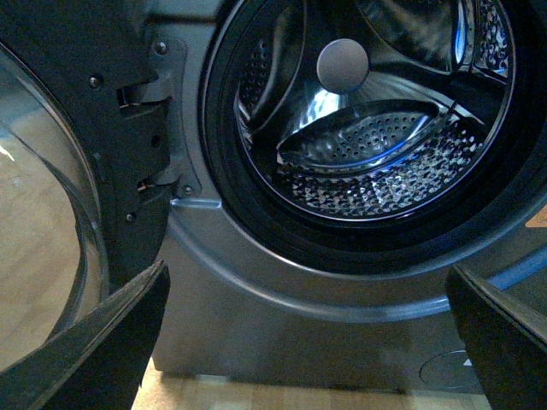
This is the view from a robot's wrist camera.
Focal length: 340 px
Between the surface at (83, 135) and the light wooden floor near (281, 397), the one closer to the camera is the surface at (83, 135).
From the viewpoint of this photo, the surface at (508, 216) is 0.39 m away.
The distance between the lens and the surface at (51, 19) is 0.21 m.
